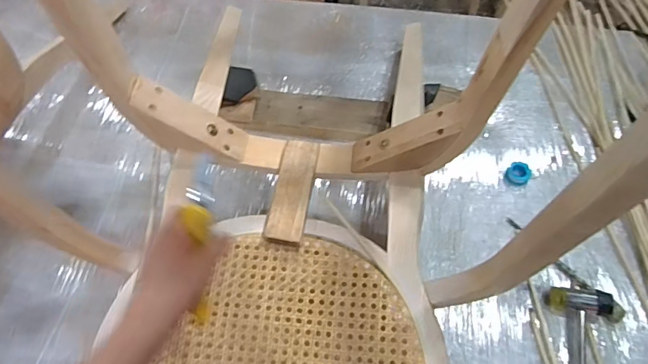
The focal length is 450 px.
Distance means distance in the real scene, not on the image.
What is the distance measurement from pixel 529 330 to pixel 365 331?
0.27 metres

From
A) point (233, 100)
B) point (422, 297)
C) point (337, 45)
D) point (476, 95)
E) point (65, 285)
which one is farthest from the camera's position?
point (337, 45)

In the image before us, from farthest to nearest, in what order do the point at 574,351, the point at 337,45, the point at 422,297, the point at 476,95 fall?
the point at 337,45 → the point at 574,351 → the point at 422,297 → the point at 476,95

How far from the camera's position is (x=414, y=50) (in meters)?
0.82

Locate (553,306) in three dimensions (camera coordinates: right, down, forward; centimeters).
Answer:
(35.1, 19.0, 68.0)

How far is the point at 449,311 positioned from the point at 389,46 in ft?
1.88

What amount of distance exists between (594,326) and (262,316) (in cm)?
49.4

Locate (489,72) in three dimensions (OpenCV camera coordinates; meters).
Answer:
(0.183, -0.120, 0.491)

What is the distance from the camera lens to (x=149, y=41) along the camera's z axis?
99.0 cm

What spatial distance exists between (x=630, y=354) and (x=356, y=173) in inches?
18.77

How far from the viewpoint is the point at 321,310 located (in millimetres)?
597

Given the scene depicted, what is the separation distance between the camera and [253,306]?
602 mm

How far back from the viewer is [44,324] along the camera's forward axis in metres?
0.70

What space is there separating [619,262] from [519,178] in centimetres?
20.1

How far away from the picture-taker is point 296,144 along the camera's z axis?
681 mm

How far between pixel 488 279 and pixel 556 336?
26.7 centimetres

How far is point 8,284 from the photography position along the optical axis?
73.6 centimetres

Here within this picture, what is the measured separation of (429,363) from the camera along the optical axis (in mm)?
551

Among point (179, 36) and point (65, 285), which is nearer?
point (65, 285)

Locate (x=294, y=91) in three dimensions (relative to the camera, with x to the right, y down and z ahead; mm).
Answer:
(-62, -190, 930)

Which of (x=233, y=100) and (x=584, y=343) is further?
(x=233, y=100)

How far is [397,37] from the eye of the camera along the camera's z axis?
990 mm

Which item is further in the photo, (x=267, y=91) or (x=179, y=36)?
(x=179, y=36)
